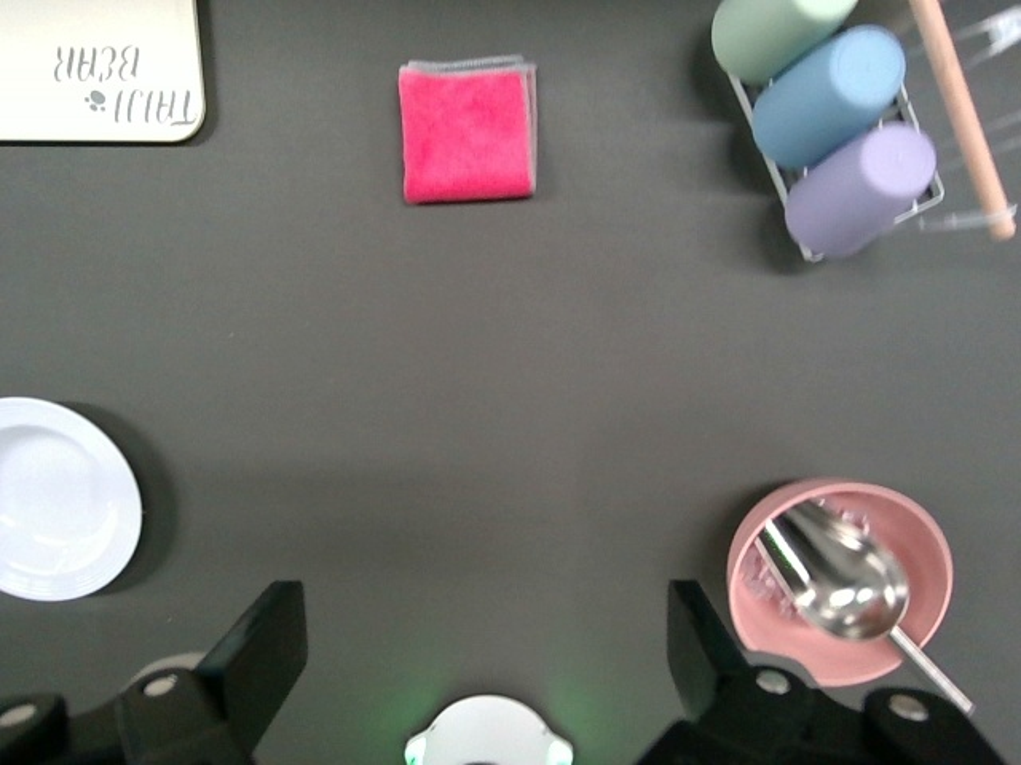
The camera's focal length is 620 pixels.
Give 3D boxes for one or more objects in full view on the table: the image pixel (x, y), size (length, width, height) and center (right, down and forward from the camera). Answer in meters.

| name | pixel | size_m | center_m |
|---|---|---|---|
| pink cloth | [469, 126] | [0.124, 0.120, 0.023] | [-0.039, -0.231, 0.563] |

